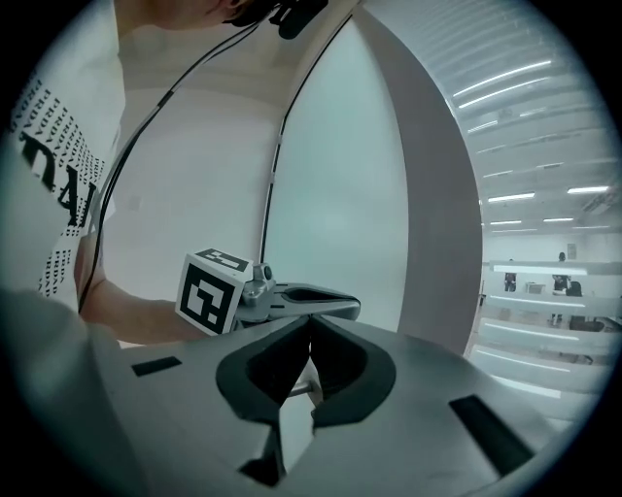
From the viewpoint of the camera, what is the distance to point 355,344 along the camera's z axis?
68 millimetres

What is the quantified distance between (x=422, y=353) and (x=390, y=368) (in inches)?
0.80

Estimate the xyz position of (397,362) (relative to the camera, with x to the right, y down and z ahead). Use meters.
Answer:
(0.038, 0.051, 0.049)

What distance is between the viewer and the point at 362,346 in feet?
0.215

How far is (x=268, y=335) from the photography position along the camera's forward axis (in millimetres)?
78

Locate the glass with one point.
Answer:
[330,176]

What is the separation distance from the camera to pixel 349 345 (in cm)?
7.1

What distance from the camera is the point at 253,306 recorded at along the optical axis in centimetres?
12.7

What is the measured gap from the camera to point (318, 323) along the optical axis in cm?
9.7

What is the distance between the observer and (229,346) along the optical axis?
0.060 meters

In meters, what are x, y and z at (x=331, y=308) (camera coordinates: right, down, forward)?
(0.021, 0.066, 0.149)

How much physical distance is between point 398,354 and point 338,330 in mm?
38

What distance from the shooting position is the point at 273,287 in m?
0.177

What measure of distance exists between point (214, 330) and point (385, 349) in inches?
5.17

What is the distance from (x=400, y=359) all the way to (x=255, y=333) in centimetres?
8.0
